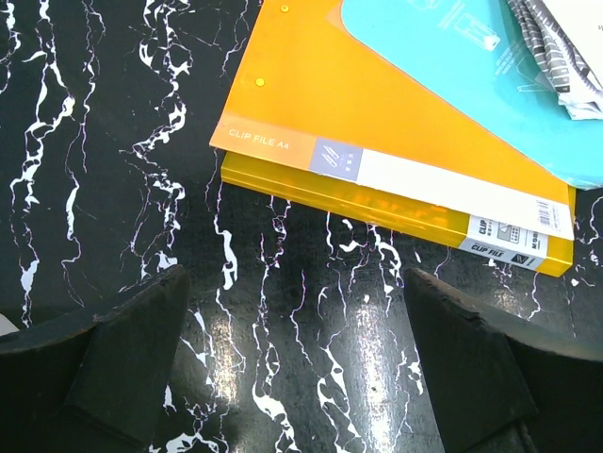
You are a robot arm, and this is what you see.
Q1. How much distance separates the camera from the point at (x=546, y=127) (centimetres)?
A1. about 33.9 cm

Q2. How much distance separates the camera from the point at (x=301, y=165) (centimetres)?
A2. about 30.6 cm

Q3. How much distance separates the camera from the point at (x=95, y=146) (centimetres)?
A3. about 34.2 cm

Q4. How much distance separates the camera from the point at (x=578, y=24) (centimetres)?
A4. about 32.3 cm

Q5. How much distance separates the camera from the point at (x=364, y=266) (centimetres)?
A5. about 32.6 cm

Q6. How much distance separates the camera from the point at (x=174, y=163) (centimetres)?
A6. about 34.0 cm

